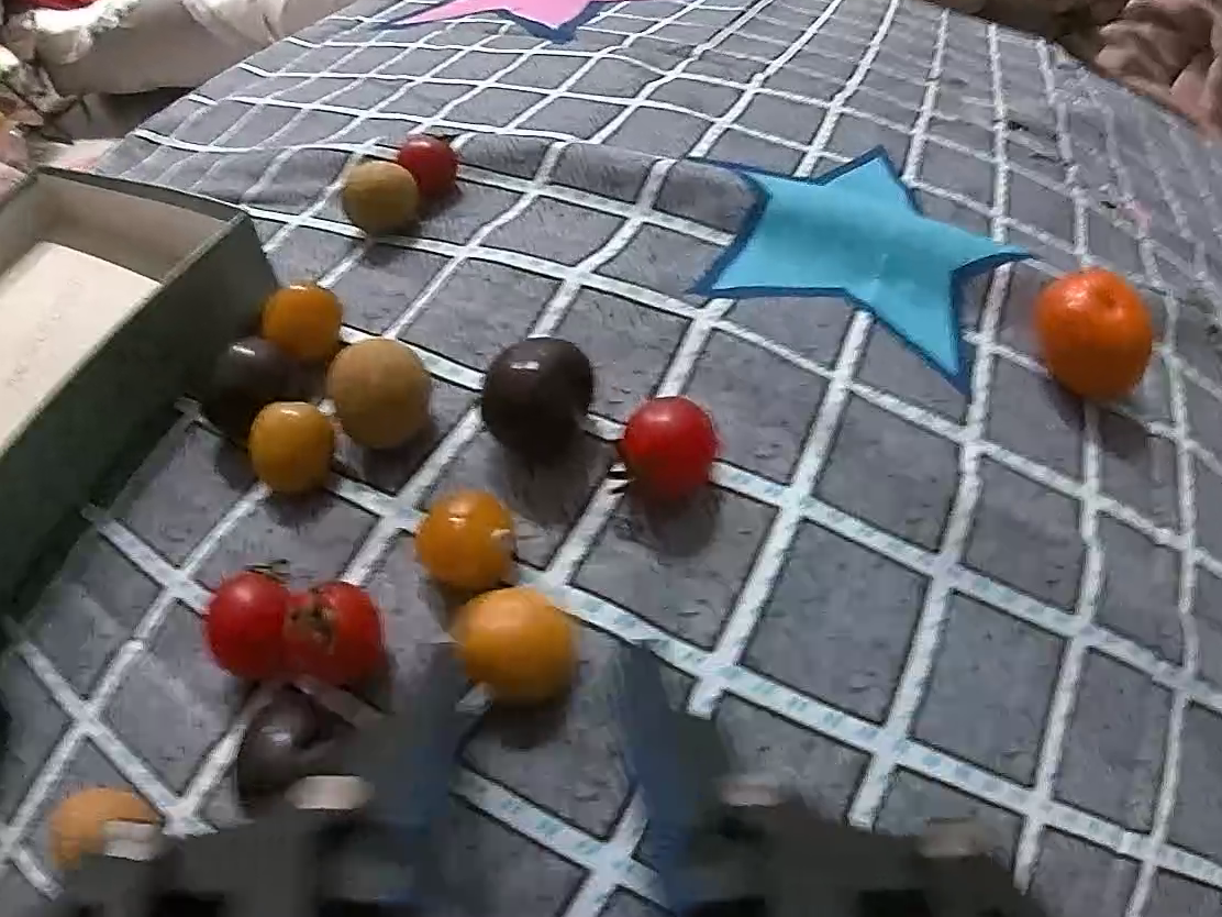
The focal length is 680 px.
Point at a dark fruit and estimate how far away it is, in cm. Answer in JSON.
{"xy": [539, 386], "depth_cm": 14.6}
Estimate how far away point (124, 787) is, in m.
0.12
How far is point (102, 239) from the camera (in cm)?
23.7
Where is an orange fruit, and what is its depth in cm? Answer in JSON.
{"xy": [1093, 327], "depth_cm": 13.4}
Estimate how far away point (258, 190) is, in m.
0.24
